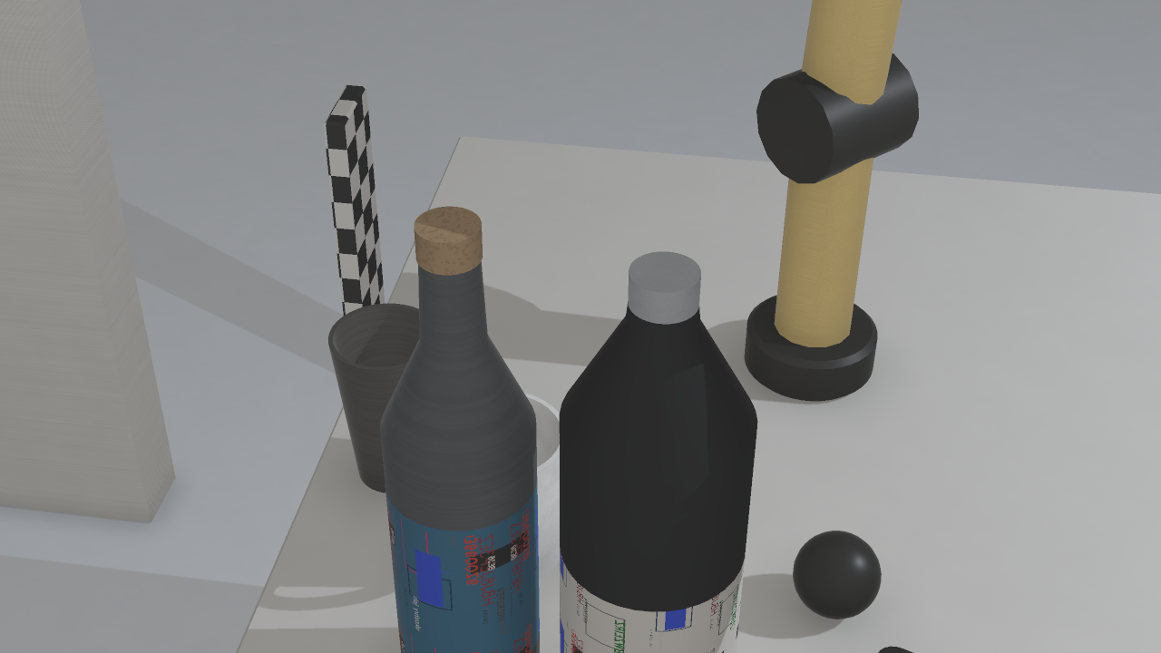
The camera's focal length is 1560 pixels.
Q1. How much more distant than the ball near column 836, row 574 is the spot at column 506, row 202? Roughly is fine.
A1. 0.4 m

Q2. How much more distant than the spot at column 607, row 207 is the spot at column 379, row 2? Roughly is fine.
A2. 2.3 m

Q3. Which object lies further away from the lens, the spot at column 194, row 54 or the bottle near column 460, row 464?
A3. The spot at column 194, row 54

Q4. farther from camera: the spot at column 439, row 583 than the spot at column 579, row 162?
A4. No

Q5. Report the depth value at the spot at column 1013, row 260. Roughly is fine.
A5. 1.2 m

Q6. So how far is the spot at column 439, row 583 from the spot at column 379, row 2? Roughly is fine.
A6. 2.9 m

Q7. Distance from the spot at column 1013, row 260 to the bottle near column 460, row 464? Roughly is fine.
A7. 0.6 m

